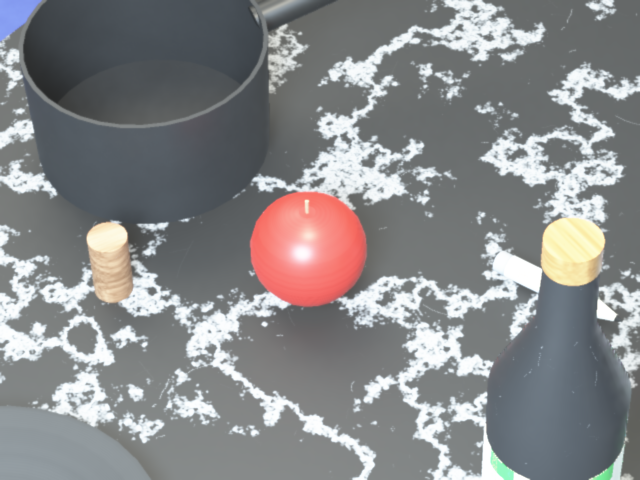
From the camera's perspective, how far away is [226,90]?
1.569 metres

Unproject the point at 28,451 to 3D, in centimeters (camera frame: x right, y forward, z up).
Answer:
(-18.1, 134.0, -13.1)

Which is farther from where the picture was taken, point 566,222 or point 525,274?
point 525,274

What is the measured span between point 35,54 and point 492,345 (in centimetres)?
38.1

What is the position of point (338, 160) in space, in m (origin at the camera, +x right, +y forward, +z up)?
(0.013, 1.524, 0.056)

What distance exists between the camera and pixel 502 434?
114.1 centimetres

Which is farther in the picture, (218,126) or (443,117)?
(443,117)

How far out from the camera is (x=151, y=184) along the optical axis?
1456 mm

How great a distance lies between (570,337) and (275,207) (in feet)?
1.172

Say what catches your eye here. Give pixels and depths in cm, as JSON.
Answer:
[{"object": "pot", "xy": [151, 85], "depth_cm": 157.4}]

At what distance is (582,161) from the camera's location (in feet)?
4.982

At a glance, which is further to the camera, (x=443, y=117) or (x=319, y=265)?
(x=443, y=117)

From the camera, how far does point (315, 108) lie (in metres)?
1.560

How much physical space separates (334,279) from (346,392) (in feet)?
0.240

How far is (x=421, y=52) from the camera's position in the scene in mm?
1598

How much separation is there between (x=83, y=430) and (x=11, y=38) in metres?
0.397

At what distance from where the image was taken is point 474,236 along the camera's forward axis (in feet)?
4.831

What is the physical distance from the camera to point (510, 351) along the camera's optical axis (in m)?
1.130
